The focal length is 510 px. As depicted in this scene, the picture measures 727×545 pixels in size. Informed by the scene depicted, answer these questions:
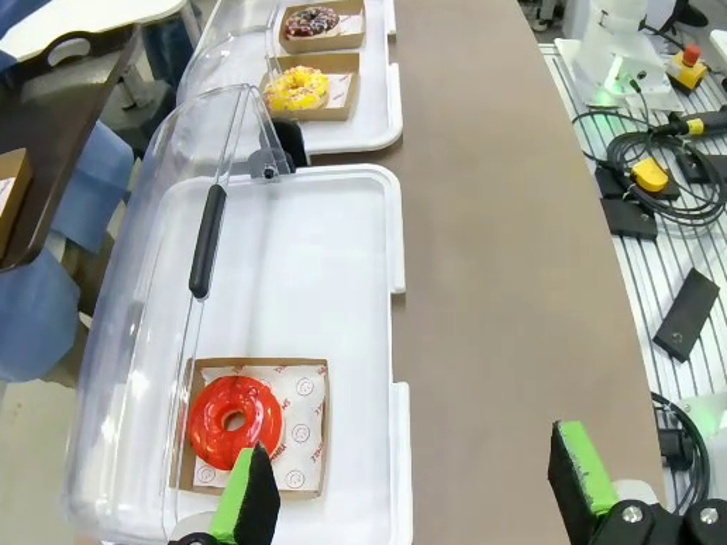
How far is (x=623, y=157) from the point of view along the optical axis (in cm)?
80.4

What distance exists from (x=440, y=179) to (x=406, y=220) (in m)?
0.08

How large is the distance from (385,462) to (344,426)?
2.05 inches

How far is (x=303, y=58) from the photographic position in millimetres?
741

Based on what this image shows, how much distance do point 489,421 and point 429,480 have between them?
8.1 centimetres

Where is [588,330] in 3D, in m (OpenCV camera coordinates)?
(0.236, 0.059, 0.500)

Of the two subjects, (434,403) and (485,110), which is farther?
(485,110)

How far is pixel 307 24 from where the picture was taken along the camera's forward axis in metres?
0.78

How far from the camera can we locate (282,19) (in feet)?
2.65

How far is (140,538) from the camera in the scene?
27.1cm

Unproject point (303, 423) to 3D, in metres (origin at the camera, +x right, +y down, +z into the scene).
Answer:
(-0.056, 0.141, 0.464)

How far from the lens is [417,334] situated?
51.5cm

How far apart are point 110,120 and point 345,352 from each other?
149.4 centimetres

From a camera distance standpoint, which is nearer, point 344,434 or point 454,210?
point 344,434

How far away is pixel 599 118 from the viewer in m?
0.87

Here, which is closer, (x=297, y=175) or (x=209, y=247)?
(x=209, y=247)

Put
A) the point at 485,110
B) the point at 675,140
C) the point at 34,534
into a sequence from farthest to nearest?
1. the point at 34,534
2. the point at 675,140
3. the point at 485,110

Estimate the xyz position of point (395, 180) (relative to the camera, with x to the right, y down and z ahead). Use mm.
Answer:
(37, -108, 595)

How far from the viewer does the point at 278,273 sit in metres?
0.56

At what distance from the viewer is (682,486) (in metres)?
0.50

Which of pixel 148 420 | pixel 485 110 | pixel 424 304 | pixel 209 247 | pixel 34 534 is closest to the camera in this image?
pixel 148 420

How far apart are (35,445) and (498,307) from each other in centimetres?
151.4

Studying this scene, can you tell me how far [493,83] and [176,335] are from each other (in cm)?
60.9
